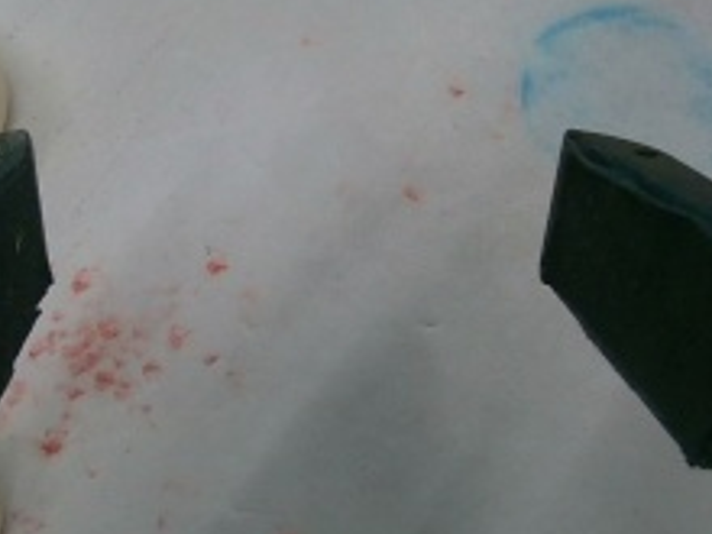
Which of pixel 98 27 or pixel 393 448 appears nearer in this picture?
pixel 393 448

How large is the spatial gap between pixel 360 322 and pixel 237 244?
3.3cm

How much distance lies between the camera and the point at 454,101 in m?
0.163

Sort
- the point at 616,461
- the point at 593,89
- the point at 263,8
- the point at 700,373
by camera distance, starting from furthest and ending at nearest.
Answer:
the point at 263,8 > the point at 593,89 > the point at 616,461 > the point at 700,373

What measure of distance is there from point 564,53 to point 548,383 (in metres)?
0.077

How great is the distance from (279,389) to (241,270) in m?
0.028

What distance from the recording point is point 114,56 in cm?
18.2

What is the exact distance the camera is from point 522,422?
0.436ft

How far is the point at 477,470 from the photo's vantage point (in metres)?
0.130

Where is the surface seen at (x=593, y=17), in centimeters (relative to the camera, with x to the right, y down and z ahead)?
(5.5, -5.8, 16.8)

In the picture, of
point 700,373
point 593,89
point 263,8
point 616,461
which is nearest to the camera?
point 700,373

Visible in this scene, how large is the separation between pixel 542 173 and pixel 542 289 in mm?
26

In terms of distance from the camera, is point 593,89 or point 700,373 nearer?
point 700,373

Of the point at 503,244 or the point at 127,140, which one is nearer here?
the point at 503,244

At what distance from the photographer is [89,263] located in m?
0.155

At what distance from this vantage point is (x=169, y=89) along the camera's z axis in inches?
6.88

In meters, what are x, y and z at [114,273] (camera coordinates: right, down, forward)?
(-0.055, 0.002, 0.154)

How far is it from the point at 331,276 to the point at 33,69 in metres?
0.109

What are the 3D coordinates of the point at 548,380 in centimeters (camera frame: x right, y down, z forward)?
(3.4, 2.0, 13.5)

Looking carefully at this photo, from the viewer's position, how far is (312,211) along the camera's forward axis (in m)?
0.155

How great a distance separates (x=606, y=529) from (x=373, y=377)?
46mm

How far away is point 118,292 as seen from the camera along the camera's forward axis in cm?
15.2

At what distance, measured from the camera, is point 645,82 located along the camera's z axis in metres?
0.160
